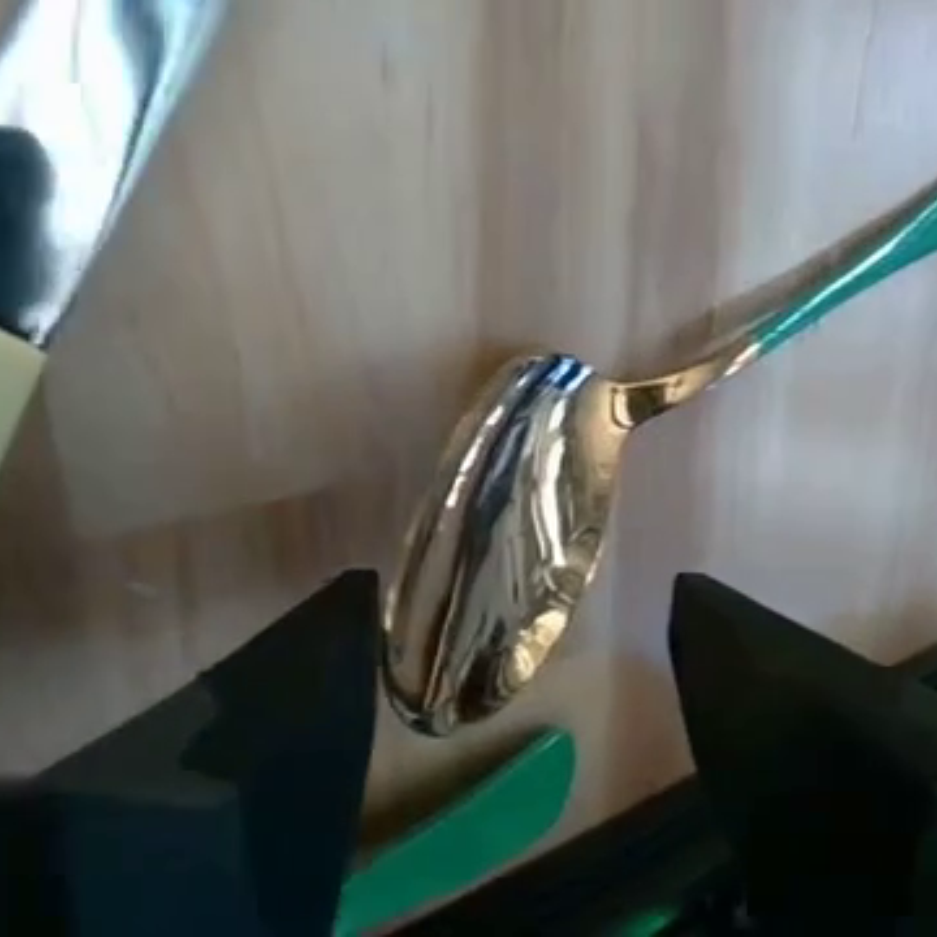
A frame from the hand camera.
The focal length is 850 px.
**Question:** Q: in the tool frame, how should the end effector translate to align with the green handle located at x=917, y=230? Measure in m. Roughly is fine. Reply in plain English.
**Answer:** Move 0.08 metres to the right and 0.04 metres up.

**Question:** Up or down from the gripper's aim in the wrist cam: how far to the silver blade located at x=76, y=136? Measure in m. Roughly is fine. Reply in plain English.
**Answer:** 0.06 metres up in the tool frame.

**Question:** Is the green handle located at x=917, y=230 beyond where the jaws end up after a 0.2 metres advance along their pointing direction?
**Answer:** No.

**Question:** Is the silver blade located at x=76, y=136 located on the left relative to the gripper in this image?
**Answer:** Yes.

